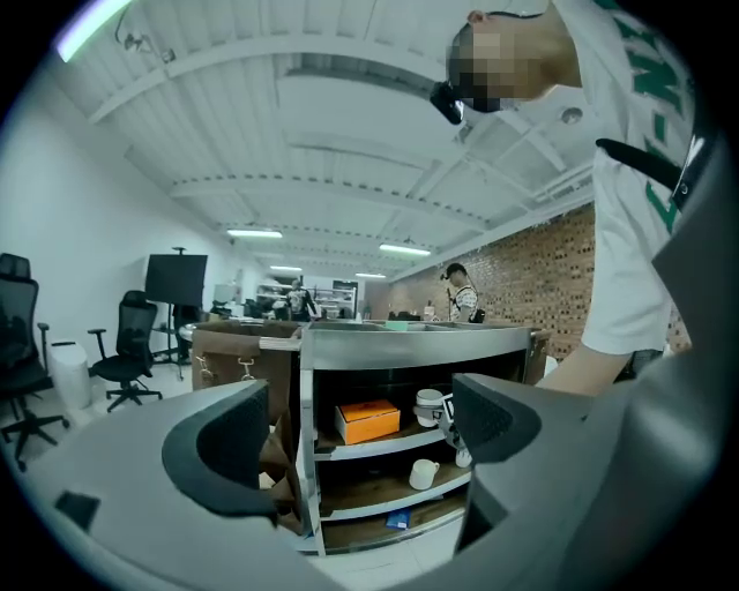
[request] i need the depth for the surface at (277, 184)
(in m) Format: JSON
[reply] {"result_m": 2.23}
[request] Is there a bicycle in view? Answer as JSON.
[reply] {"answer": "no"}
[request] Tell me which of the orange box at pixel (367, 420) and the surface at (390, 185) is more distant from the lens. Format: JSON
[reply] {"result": "surface at (390, 185)"}
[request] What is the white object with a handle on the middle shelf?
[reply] It is a white mug.
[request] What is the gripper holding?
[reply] The gripper isn't holding anything; its jaws are open.
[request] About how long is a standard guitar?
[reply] About 1 metre
